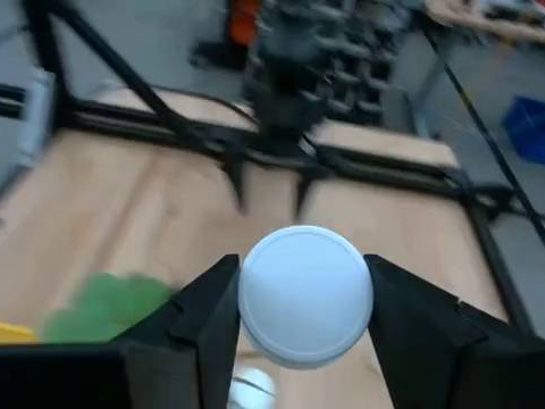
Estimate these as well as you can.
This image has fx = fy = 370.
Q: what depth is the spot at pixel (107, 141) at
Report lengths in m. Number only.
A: 0.65
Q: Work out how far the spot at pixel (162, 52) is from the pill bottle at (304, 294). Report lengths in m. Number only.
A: 3.00
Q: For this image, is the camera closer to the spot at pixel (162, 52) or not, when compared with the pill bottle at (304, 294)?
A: no
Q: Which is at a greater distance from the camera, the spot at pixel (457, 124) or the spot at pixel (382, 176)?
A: spot at pixel (457, 124)
